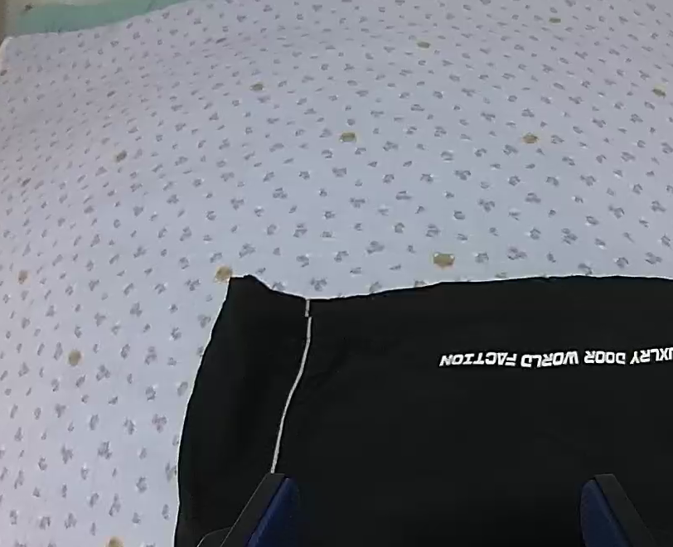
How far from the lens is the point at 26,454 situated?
16.05 inches

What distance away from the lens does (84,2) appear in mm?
901

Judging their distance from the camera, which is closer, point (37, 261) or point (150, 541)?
point (150, 541)

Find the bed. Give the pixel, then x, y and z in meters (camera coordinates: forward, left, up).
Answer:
(457,128), at (0.552, -0.129, 0.166)

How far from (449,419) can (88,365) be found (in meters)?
0.36

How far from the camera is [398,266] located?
0.46m

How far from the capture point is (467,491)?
0.828 ft

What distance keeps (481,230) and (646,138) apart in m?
0.24

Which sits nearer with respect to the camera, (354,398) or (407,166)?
(354,398)

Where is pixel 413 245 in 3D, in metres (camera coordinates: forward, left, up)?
(0.468, -0.071, 0.026)

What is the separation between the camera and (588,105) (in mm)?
537

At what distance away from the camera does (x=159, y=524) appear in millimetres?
345

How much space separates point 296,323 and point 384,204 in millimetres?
196

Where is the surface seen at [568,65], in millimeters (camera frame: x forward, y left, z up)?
(584, -287, 285)

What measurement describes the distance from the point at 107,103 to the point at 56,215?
224 mm

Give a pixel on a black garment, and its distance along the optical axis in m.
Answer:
(523, 467), 0.252 m

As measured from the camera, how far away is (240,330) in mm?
341

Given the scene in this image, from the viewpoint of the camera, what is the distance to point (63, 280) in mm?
529
